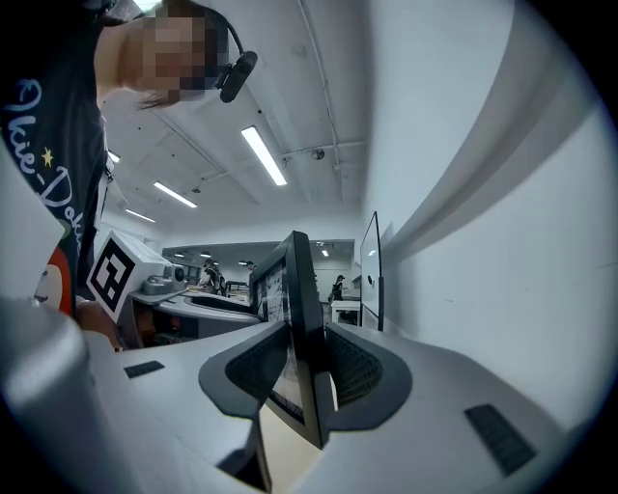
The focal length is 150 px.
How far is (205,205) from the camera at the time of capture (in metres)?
4.089

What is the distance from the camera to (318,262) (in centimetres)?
493.7

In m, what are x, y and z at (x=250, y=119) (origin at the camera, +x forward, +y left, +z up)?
(1.647, 0.847, 1.950)

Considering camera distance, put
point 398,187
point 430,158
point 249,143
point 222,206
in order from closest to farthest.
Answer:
point 430,158 → point 398,187 → point 249,143 → point 222,206

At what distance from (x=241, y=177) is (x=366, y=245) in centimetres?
302.3

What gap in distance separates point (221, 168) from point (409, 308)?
3.837m

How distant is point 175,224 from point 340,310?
6.647 meters

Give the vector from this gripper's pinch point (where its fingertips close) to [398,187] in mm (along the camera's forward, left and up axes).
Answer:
(807, -670, 508)

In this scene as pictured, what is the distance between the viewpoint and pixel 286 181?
2462 millimetres

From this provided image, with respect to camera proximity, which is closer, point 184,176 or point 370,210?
point 370,210

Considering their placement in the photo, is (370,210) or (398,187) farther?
(370,210)

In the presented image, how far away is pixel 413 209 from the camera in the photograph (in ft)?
2.332

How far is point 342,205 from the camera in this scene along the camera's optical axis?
11.234 ft

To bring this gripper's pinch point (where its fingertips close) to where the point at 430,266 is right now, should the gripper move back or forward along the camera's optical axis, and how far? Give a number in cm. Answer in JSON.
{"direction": "forward", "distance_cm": 67.1}

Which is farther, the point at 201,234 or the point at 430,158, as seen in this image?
the point at 201,234

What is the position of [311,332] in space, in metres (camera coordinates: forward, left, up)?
(0.095, -0.003, -0.059)

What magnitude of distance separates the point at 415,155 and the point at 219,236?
188.13 inches

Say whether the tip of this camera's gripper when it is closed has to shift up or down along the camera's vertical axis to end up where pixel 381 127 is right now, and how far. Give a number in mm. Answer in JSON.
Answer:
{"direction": "up", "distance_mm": 1162}

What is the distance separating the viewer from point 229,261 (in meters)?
4.761

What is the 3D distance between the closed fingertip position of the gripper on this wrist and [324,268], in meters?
4.828

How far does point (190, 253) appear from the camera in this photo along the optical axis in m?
4.934

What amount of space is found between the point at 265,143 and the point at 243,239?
9.149 feet

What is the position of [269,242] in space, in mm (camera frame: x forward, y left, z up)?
(3756, 992, 188)

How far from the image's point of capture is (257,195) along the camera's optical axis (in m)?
3.681

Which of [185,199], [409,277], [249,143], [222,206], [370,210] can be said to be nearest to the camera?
[409,277]

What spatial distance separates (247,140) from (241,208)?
2.762 meters

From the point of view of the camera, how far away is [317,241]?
3.487m
